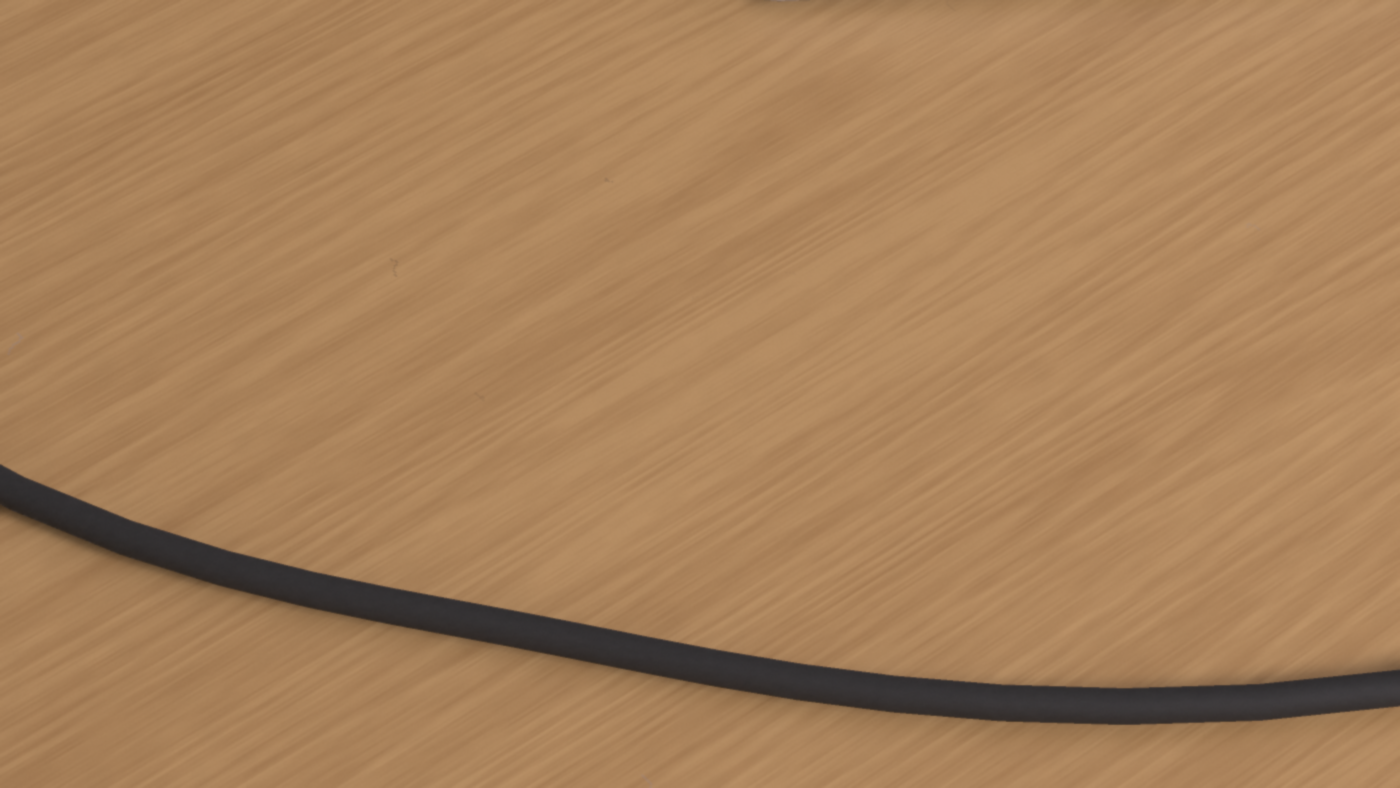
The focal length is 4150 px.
the spot at x=850, y=101 camera distance ... 61.2cm
camera-to-spot at x=443, y=598 distance ... 54.2cm
range to the spot at x=329, y=402 ... 56.9cm
depth to the spot at x=139, y=524 ... 54.9cm
camera depth of the spot at x=685, y=653 ... 53.7cm
